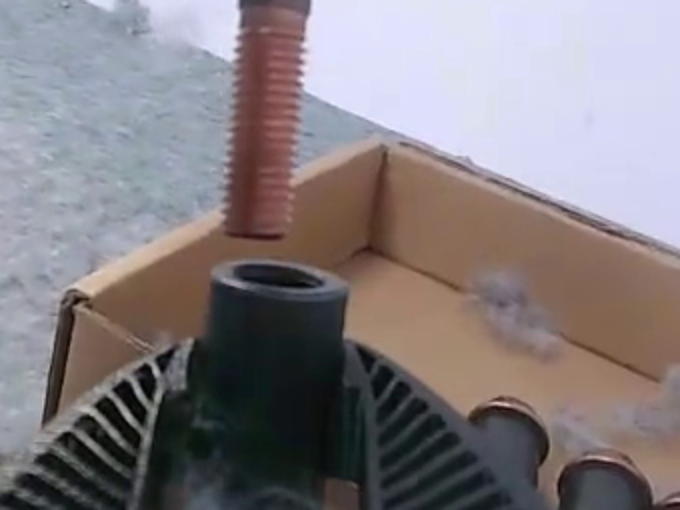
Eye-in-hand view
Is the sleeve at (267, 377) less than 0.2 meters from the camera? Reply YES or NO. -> YES
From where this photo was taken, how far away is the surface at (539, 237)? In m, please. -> about 0.301 meters
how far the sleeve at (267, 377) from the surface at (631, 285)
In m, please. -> about 0.204 meters
